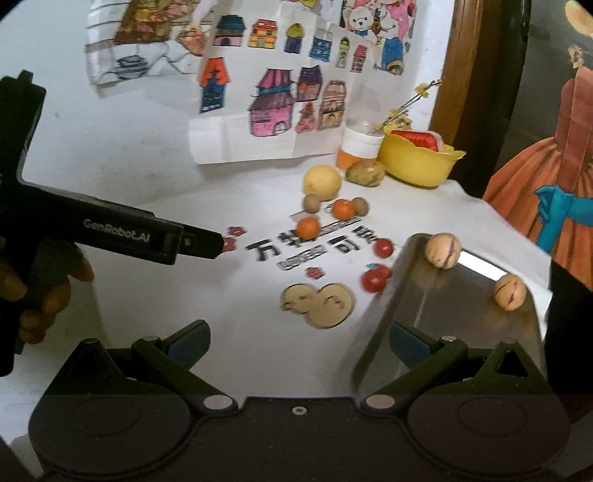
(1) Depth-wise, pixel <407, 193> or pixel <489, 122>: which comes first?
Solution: Pixel <407, 193>
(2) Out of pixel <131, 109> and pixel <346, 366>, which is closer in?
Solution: Pixel <346, 366>
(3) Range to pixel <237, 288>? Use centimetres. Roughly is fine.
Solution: 25 cm
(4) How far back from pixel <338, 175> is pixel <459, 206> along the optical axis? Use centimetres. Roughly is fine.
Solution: 12 cm
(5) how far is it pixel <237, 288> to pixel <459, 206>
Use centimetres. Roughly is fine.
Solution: 50 cm
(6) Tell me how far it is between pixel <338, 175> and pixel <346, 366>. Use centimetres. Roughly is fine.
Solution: 29 cm
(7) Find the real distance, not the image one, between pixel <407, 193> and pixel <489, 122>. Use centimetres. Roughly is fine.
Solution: 49 cm
